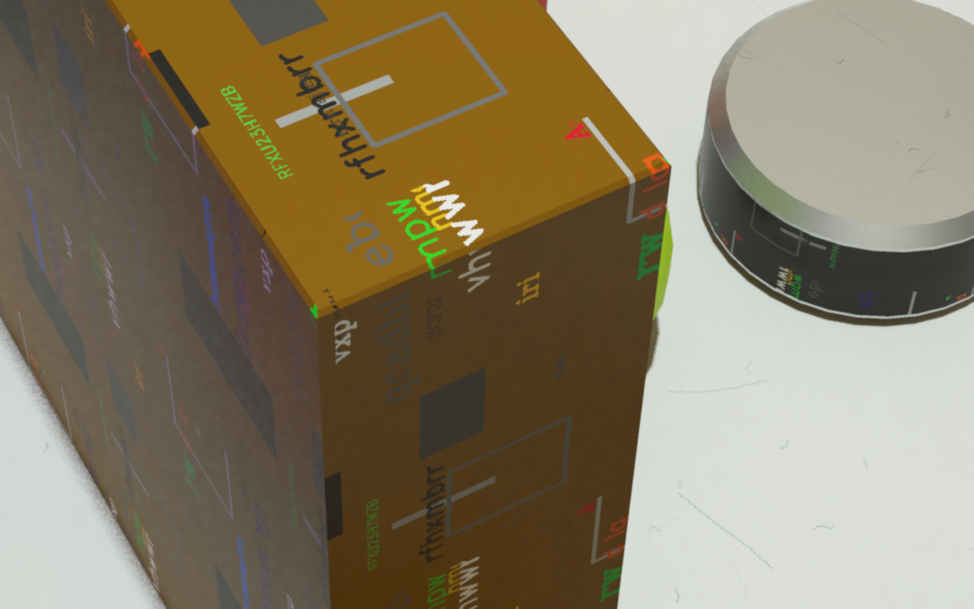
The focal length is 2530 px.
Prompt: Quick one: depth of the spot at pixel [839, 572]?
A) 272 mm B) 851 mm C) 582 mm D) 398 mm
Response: C

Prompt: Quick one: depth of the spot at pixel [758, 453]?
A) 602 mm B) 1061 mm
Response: A

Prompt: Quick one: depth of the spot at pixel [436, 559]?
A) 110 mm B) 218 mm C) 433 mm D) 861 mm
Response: C

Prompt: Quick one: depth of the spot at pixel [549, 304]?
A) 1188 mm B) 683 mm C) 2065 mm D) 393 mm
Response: D

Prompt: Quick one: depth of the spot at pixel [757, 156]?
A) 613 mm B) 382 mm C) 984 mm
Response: A

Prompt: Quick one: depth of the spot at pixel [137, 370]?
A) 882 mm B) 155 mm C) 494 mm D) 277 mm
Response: C

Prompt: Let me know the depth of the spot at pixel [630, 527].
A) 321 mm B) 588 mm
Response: B

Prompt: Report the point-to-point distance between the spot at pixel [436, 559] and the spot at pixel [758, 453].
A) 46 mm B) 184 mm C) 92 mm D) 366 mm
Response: B

